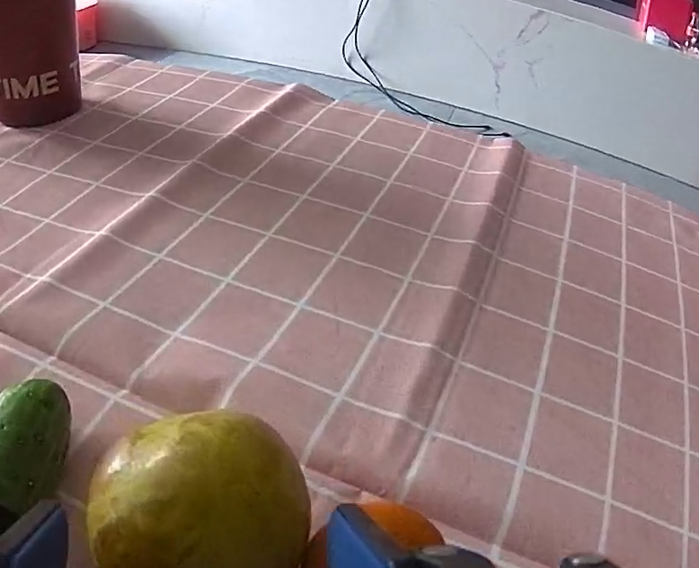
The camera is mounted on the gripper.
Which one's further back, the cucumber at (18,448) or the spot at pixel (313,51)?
The spot at pixel (313,51)
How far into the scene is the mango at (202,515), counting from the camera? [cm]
15.6cm
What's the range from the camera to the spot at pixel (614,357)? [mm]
313mm
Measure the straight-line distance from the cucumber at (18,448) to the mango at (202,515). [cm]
7.6cm
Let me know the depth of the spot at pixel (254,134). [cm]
45.0cm
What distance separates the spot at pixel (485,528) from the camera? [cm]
22.4cm
